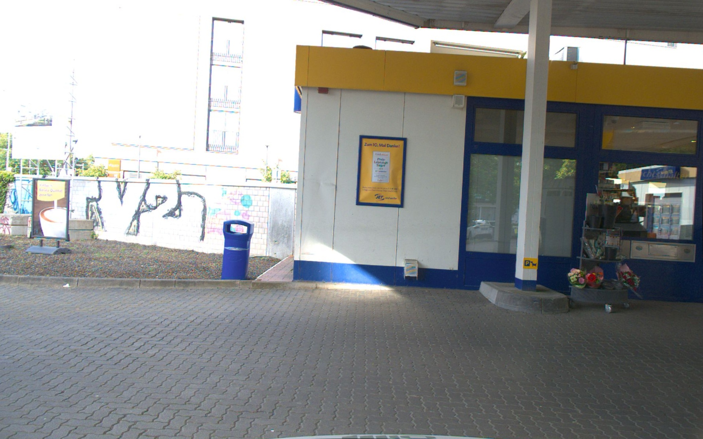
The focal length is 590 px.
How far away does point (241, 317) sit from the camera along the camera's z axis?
7.25 m

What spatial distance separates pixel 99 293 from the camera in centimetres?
877

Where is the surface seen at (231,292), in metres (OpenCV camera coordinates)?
(-1.89, 1.10, 8.88)

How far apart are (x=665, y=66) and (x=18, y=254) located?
1260cm

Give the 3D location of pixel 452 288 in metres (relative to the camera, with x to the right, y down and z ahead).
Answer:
(1.49, 1.09, 9.27)

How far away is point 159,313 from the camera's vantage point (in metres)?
7.46

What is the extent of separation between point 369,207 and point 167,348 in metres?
4.18

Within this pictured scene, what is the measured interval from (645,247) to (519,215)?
6.63 feet

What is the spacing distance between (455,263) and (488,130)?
2083 millimetres

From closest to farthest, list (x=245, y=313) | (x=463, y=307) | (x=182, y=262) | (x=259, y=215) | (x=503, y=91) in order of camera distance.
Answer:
(x=245, y=313), (x=463, y=307), (x=503, y=91), (x=182, y=262), (x=259, y=215)

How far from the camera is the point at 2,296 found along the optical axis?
8.61 m

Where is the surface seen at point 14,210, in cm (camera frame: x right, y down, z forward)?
(-1246, -17, 2146)

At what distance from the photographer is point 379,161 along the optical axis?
9.22m

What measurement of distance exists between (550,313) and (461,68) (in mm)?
3791

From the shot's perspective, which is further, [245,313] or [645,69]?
[645,69]

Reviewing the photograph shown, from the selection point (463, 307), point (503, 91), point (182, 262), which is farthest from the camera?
point (182, 262)

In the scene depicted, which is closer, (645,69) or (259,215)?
(645,69)

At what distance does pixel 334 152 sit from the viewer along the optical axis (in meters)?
9.22

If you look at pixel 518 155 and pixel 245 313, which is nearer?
pixel 245 313

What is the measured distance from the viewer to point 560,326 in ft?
23.4

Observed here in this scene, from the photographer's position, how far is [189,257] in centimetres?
1369

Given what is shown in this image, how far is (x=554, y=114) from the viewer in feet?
30.6

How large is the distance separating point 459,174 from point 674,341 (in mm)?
3801
